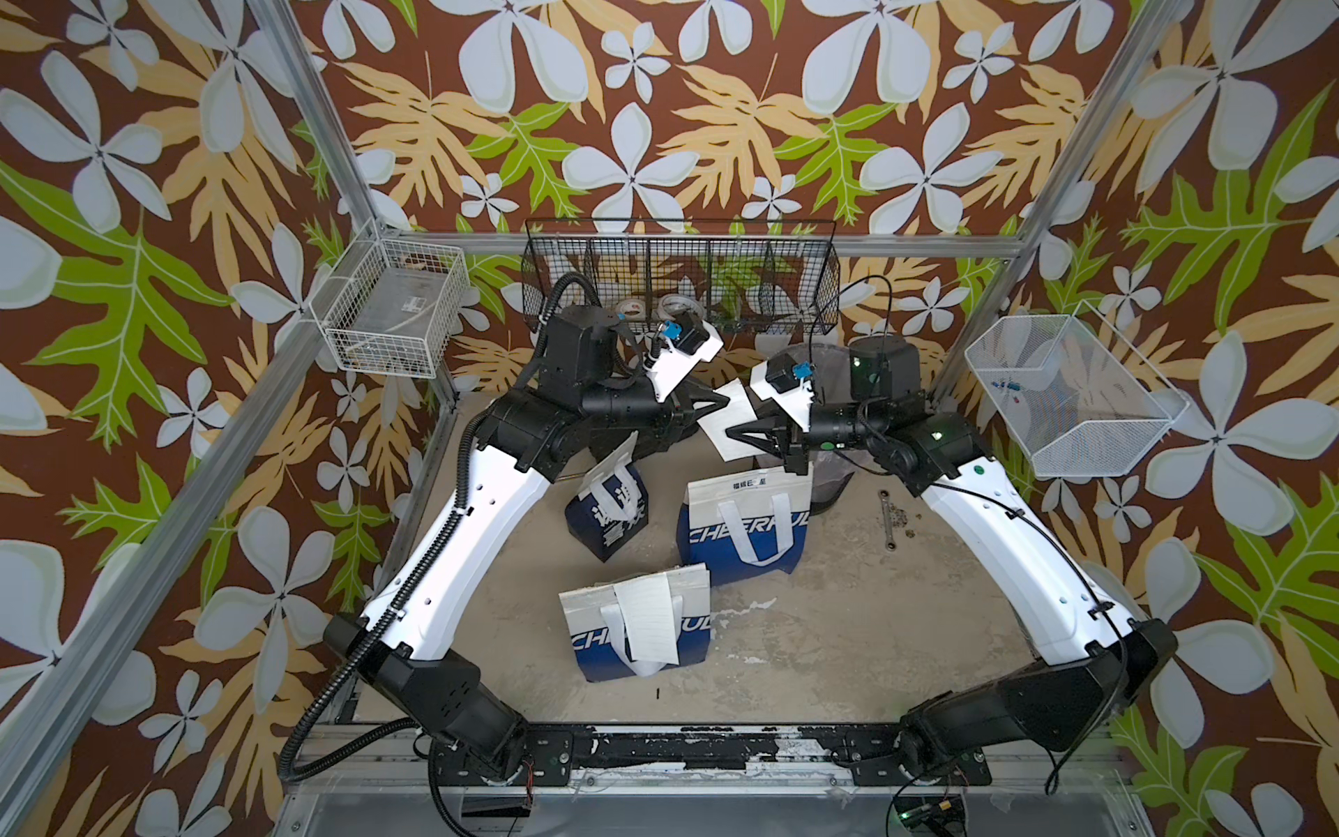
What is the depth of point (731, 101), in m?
0.78
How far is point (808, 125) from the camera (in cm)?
80.9
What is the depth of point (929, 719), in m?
0.64
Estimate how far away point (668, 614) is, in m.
0.68
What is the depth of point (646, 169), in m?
0.86
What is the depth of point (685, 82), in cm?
76.7
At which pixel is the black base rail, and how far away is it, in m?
(876, 755), 0.758 m
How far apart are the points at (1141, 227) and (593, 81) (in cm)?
82.0
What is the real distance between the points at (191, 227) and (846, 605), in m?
1.07
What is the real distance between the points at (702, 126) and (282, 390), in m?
0.73
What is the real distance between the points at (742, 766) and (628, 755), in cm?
17.0
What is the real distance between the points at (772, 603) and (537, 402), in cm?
62.7
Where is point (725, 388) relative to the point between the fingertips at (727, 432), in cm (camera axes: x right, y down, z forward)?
-0.8, -4.9, -5.6
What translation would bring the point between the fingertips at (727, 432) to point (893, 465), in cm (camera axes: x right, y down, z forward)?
15.3, 3.8, -13.8
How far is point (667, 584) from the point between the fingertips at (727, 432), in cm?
21.4
